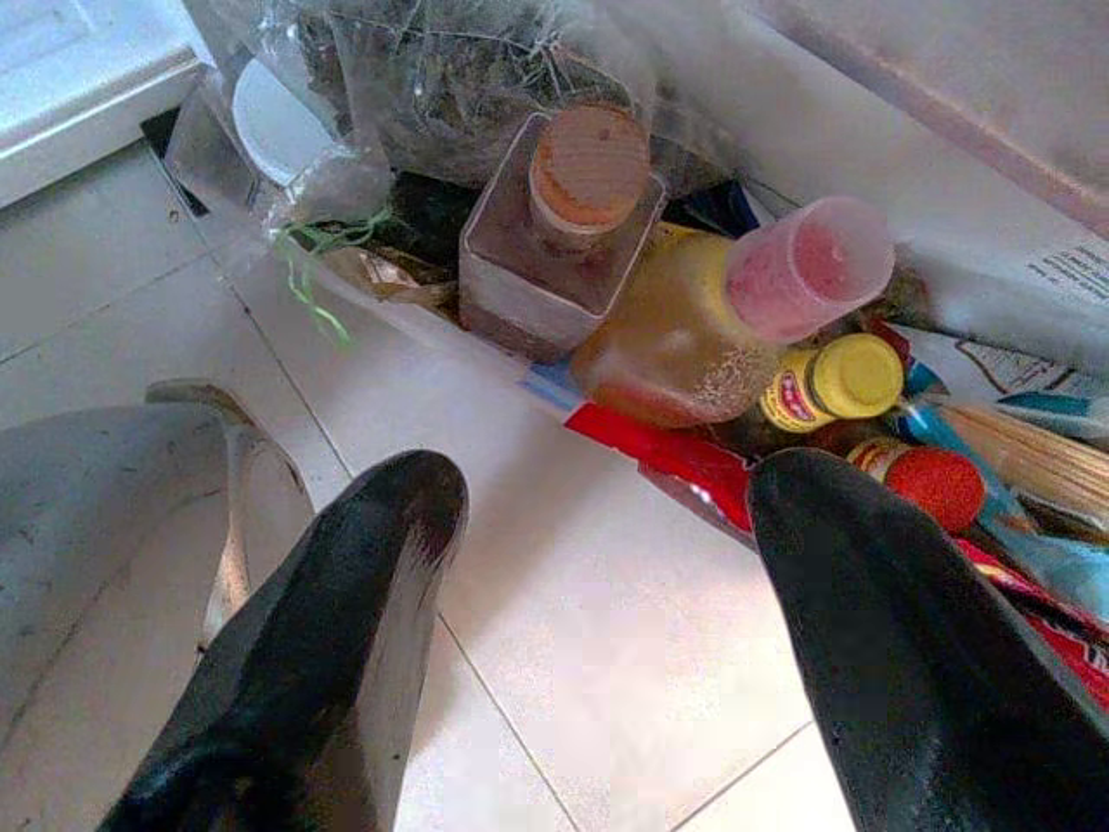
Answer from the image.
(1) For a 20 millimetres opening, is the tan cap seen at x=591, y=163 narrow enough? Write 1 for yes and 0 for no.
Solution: 0
